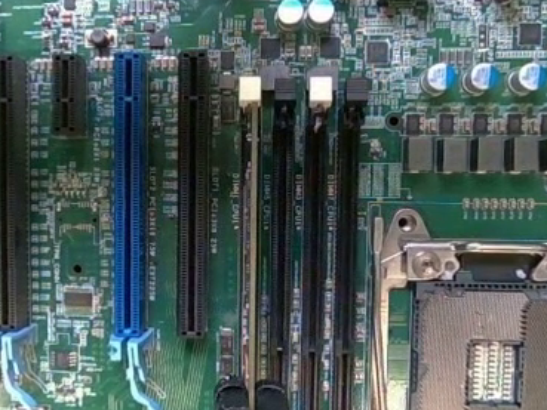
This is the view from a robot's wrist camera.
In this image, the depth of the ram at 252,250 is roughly 18.9cm.
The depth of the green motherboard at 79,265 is 19.0cm.
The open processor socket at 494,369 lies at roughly 19.3cm from the camera.
